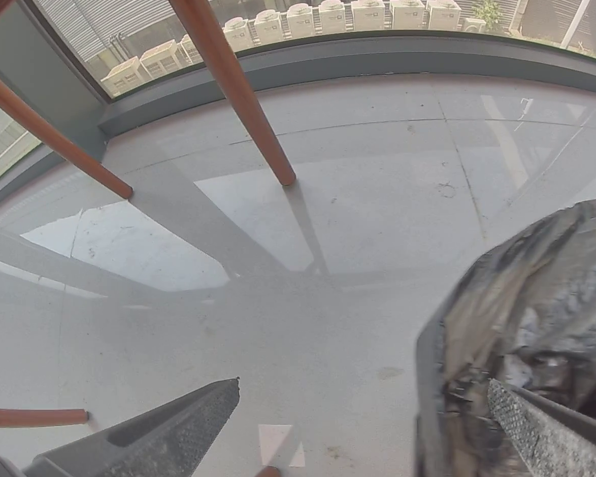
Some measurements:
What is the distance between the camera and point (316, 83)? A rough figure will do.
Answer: It's roughly 50 cm from the lens.
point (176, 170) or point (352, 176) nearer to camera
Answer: Point (352, 176) sits closer.
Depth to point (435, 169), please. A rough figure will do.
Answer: Depth: 37 cm.
